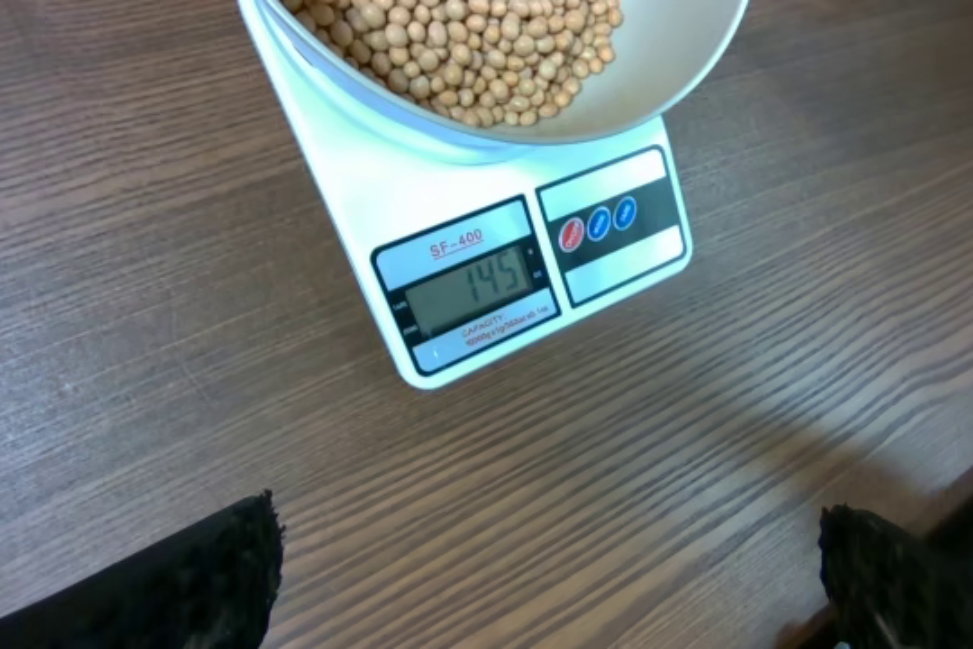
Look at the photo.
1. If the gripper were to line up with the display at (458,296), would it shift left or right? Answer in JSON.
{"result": "left"}
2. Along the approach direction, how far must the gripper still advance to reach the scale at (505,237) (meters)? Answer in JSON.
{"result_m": 0.164}
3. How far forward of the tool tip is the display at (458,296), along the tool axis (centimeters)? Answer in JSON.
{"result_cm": 14.9}
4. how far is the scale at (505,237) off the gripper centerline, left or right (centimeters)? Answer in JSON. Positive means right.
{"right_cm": -2.5}
